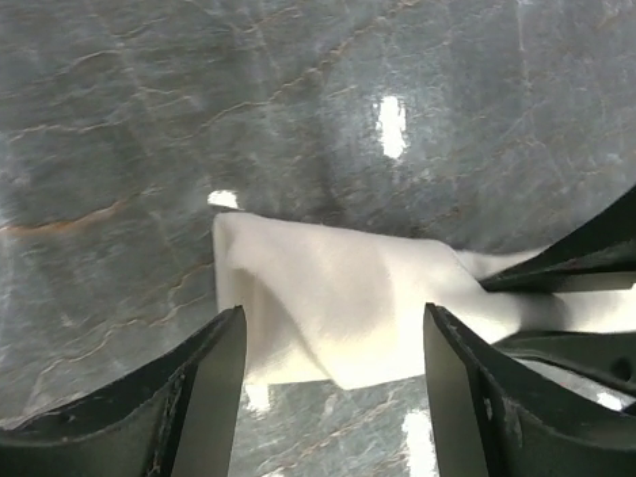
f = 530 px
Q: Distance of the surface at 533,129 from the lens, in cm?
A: 25.7
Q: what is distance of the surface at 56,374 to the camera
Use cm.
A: 17.3
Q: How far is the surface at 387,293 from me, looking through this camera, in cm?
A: 18.6
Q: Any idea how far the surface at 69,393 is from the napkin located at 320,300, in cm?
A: 8.8
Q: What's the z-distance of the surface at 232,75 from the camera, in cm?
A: 18.6
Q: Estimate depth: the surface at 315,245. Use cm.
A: 18.4
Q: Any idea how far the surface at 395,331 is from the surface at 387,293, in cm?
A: 1.3
